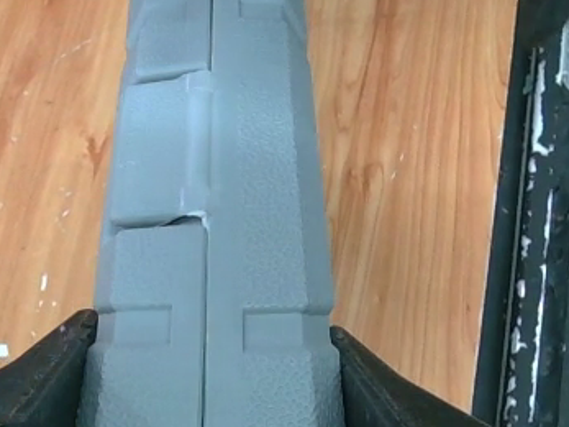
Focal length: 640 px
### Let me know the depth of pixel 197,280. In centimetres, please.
11.6 centimetres

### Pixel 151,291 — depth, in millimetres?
115 millimetres

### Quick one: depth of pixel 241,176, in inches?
5.1 inches

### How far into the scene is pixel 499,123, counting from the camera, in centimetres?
31.6 centimetres

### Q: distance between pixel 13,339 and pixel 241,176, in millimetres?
231 millimetres

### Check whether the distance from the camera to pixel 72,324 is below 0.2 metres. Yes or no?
yes

